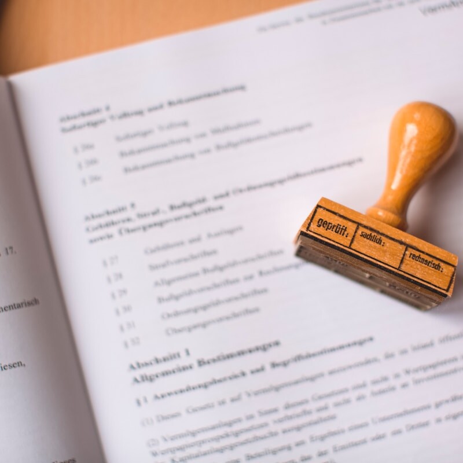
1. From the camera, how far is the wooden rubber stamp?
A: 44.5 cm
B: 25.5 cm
B
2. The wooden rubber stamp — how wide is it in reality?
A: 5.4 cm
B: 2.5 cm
A
